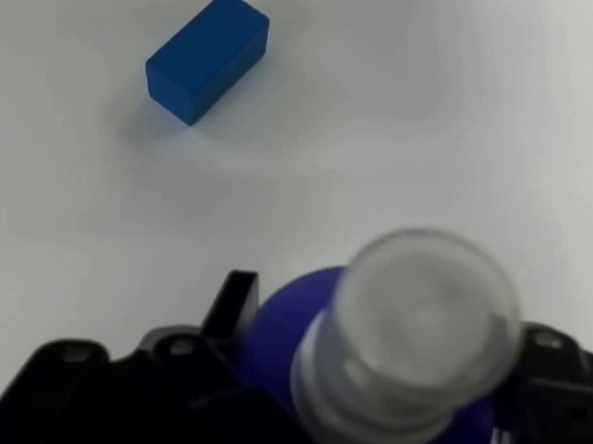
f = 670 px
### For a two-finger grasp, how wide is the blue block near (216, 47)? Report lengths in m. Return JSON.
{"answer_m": 0.037}

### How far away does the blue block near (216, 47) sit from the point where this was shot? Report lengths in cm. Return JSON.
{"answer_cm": 32.7}

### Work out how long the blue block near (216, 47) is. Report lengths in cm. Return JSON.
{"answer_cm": 6.7}

